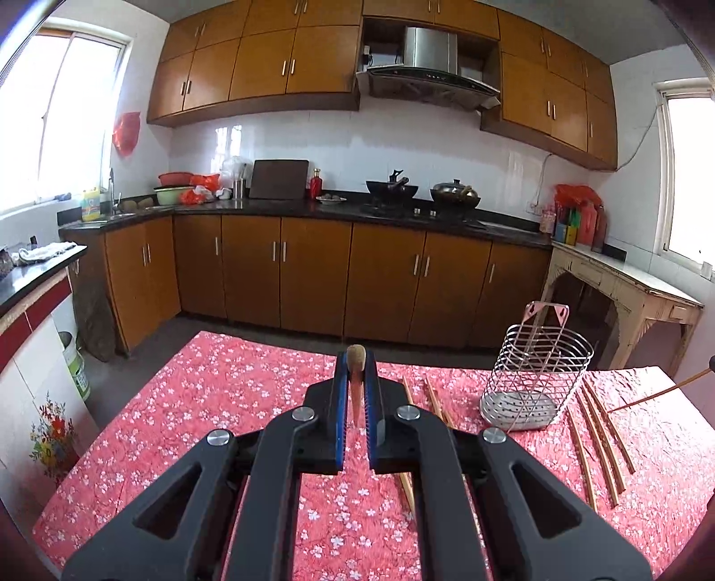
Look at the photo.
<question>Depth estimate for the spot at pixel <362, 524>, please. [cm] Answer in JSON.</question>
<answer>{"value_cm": 18.8}</answer>
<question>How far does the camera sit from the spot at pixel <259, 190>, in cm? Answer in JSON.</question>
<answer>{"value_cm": 178.2}</answer>
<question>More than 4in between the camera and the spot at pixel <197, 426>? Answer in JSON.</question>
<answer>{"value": true}</answer>
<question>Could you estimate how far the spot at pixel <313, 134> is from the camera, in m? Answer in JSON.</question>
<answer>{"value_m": 1.713}</answer>
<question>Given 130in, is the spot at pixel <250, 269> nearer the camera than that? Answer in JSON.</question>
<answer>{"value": true}</answer>
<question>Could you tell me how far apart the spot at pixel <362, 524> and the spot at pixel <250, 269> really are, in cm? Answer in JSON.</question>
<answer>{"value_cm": 146.6}</answer>
